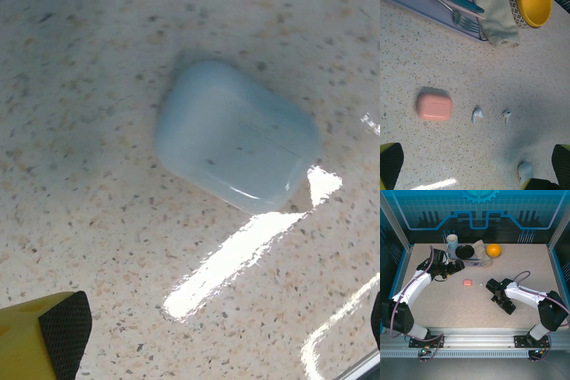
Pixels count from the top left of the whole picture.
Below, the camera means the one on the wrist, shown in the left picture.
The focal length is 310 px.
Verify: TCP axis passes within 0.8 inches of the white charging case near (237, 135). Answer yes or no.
no

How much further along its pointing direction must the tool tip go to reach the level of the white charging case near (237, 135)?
approximately 4.0 centimeters

